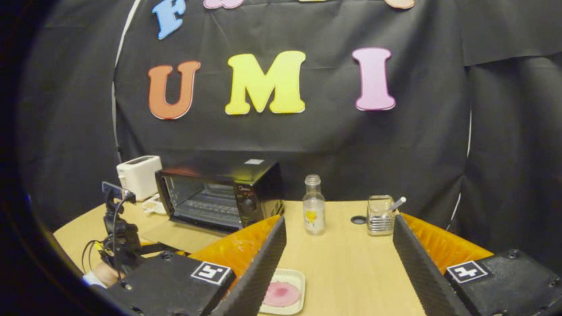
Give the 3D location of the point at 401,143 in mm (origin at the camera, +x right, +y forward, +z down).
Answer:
(490, 790, -60)

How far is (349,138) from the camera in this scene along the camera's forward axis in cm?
84.6

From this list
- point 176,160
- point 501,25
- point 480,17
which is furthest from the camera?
point 176,160

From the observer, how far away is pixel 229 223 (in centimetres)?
62.0

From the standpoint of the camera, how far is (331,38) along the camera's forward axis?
0.771 meters

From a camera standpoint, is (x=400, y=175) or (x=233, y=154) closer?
(x=400, y=175)

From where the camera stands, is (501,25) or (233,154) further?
(233,154)

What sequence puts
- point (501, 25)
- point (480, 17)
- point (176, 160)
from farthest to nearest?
point (176, 160) → point (480, 17) → point (501, 25)

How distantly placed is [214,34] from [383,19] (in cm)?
78.5

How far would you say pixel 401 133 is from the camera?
78.1 centimetres

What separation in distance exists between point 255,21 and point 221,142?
64.8cm

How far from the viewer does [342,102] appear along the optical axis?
2.697 feet

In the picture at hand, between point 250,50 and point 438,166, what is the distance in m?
1.017

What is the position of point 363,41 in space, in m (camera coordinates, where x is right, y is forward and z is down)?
(0.321, 0.741, -0.555)

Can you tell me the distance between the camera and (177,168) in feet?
2.251

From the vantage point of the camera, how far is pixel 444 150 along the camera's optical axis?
0.723 meters

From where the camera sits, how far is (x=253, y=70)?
0.876 m

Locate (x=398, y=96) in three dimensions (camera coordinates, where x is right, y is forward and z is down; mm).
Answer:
(469, 751, -281)

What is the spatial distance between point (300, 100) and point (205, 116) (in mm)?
441

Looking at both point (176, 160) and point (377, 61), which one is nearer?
point (377, 61)

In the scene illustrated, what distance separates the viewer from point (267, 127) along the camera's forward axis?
924 mm

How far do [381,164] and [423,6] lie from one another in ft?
2.883

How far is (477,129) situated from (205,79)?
119.7cm
